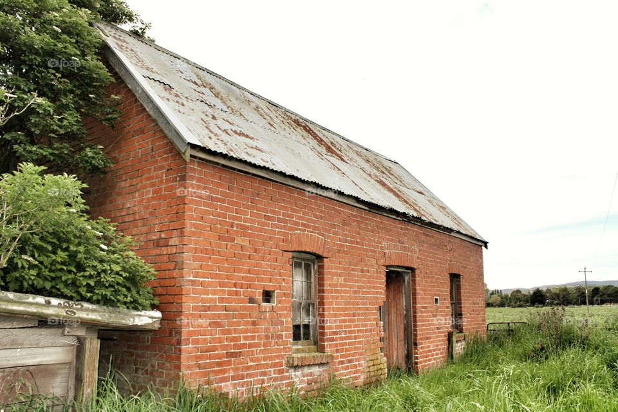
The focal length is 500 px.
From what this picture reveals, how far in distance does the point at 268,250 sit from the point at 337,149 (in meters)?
5.55

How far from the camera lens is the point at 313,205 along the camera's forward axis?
7.69m

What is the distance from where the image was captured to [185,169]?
5.91 m

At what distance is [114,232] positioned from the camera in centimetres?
589

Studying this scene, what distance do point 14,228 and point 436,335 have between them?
9.07 m

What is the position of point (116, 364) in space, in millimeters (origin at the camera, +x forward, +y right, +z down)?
(6250, -2401, 1983)

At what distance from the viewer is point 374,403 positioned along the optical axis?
650 centimetres

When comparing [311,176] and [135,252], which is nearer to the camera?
[135,252]

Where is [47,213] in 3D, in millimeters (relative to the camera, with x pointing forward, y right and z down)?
(4457, -2332, 66)

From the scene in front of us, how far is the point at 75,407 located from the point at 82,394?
4.6 inches

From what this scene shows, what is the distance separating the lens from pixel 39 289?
4.59 metres

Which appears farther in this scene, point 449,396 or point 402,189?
point 402,189

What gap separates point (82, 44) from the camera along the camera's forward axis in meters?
6.67

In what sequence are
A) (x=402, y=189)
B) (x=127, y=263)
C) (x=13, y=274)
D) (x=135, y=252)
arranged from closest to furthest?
(x=13, y=274) → (x=127, y=263) → (x=135, y=252) → (x=402, y=189)

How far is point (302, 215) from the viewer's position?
744 cm

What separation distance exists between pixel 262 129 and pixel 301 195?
1.82m

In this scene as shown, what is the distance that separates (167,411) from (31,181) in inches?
103

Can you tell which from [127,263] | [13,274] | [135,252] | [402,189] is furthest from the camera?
[402,189]

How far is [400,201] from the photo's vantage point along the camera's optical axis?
1105 cm

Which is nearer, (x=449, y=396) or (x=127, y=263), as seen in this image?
(x=127, y=263)

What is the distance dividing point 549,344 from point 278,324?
664 centimetres

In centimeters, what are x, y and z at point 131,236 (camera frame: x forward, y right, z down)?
(644, -228, 39)

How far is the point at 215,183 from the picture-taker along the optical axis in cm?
616
